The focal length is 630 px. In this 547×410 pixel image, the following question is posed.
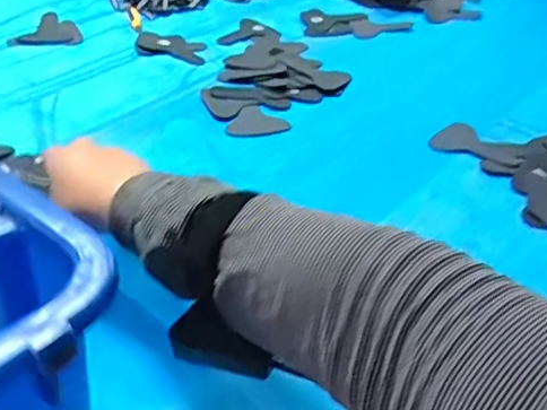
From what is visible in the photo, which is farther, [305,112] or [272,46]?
[272,46]

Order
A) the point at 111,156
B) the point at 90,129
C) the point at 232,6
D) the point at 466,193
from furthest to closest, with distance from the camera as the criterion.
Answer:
1. the point at 232,6
2. the point at 90,129
3. the point at 466,193
4. the point at 111,156

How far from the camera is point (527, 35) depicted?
1008 millimetres

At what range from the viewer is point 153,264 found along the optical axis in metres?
0.392

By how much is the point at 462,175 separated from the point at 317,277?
1.361 feet

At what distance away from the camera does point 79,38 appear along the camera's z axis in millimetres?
929

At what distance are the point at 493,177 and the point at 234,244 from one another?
1.378ft

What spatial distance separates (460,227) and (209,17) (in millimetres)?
598

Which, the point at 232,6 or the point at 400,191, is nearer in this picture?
the point at 400,191

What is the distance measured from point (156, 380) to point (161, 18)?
701mm

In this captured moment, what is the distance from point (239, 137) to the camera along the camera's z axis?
2.346 feet

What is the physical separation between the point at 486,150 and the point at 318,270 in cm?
47.8

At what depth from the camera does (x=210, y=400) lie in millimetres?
439

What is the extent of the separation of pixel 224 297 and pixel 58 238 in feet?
0.316

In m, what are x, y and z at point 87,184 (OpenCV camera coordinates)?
(-0.140, -0.015, 0.480)

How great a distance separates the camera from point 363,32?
3.192 ft

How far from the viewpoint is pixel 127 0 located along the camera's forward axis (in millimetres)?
1034

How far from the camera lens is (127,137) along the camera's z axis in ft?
2.310

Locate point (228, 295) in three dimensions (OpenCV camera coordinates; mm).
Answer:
(-25, 51, 356)

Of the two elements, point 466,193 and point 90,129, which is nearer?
point 466,193

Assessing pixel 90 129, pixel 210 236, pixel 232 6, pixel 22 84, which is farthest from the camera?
pixel 232 6

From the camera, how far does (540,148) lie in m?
0.726

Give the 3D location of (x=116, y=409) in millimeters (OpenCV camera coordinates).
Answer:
(-106, 138, 430)
